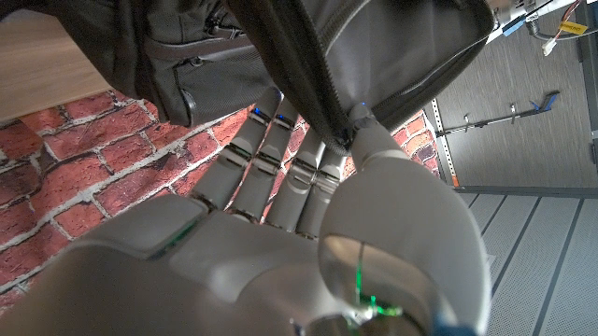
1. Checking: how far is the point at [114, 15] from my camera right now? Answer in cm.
17.0 centimeters
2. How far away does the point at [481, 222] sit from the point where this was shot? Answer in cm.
173.3 centimeters
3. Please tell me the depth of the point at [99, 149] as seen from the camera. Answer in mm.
464 millimeters
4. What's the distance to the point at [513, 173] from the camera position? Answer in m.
1.783 meters
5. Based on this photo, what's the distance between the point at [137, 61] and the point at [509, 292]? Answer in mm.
1856 millimeters
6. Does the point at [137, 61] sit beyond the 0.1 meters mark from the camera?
Yes
